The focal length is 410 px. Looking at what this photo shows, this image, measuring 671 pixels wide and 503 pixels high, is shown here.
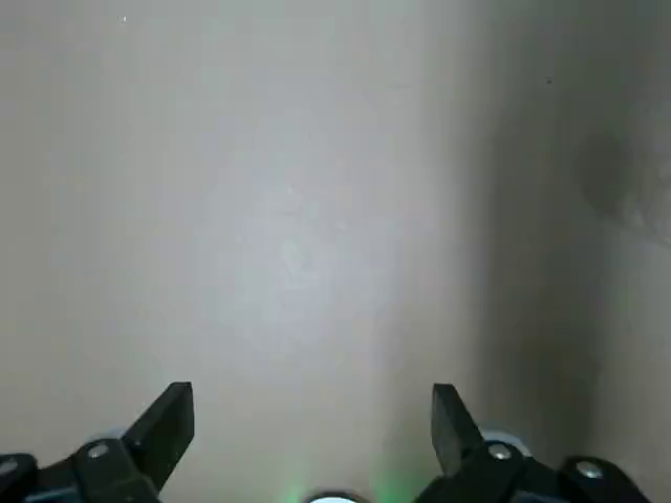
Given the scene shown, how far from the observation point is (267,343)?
62.6 centimetres

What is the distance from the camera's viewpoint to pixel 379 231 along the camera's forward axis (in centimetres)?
56.2

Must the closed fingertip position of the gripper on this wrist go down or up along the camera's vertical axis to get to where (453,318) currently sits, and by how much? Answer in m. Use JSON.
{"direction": "down", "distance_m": 0.037}

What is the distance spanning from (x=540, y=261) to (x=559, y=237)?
0.129 ft

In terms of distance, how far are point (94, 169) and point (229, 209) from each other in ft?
0.675

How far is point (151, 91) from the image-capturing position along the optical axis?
0.547m

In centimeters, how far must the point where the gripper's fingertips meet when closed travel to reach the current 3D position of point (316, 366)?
48.6

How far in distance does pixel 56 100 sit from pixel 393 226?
50.3 centimetres

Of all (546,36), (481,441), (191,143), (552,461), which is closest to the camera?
(481,441)

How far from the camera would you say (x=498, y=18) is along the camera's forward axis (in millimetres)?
479

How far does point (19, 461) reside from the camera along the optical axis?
9.2 cm

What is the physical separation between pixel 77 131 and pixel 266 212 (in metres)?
0.294

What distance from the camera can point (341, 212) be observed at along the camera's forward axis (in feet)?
1.838

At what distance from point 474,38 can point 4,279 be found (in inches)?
30.68

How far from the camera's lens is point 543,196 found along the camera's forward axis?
526 millimetres

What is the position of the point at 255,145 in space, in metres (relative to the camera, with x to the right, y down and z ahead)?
(-0.111, -0.152, 0.550)

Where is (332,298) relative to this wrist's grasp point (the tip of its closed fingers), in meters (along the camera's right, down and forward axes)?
(0.002, 0.009, 0.439)

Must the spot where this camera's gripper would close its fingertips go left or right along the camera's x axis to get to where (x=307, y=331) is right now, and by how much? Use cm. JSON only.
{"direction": "left", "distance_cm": 3.6}

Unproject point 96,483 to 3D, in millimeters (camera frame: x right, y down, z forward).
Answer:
(-50, 47, 83)

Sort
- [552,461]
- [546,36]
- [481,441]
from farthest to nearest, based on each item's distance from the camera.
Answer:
[552,461], [546,36], [481,441]

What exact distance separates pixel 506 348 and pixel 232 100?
0.516 metres

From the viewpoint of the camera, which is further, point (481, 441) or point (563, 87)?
point (563, 87)

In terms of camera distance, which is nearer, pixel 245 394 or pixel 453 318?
pixel 453 318

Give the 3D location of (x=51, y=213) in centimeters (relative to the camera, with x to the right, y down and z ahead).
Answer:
(-43.2, -6.7, 61.0)

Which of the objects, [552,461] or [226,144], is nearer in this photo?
[226,144]

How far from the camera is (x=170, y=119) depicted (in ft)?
1.817

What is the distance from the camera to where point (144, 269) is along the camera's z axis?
2.023ft
